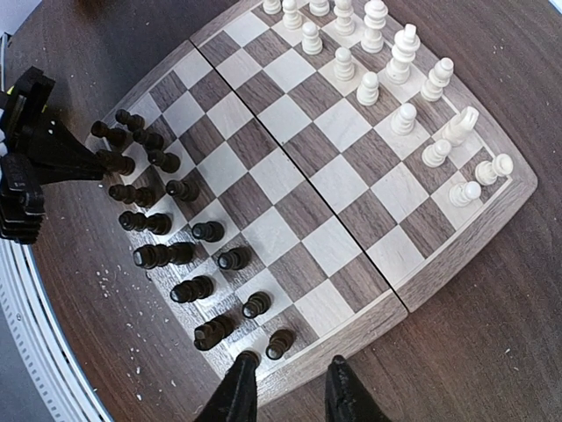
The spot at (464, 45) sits 0.213 m from the camera.
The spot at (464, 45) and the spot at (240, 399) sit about 0.305 m from each other.
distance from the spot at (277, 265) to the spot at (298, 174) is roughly 0.063 m
